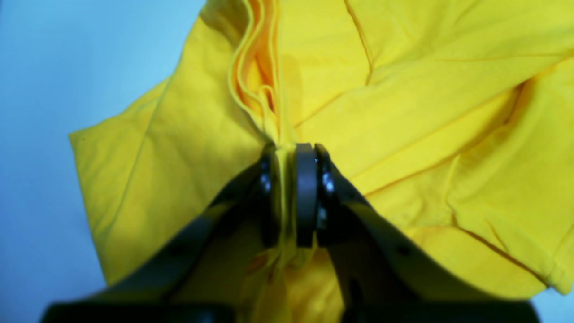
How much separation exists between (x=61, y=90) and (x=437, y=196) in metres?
0.298

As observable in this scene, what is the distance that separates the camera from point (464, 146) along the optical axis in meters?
0.145

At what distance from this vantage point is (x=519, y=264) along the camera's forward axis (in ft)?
0.441

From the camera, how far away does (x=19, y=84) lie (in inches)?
8.64

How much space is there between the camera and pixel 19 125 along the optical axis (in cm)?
21.8

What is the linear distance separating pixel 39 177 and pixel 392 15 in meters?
0.305

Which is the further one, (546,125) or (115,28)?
(115,28)

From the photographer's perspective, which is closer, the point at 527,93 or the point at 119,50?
the point at 527,93

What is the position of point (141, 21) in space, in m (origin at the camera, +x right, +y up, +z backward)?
(-0.114, 0.108, -0.183)

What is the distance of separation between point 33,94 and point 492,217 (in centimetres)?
36.6

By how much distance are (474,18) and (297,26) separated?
10.5cm

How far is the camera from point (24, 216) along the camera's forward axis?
0.213 meters

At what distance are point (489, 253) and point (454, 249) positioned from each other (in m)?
0.018

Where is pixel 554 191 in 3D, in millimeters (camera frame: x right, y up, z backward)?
(144, -15, -131)

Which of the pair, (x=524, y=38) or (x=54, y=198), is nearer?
(x=524, y=38)

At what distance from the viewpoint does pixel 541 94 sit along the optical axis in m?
0.133

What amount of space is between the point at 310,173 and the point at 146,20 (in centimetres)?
18.4

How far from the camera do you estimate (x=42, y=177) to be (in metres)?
0.207

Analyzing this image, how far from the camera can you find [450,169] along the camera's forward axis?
142 millimetres

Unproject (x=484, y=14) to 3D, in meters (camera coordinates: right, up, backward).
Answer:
(0.113, 0.088, -0.141)

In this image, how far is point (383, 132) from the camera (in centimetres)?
14.7
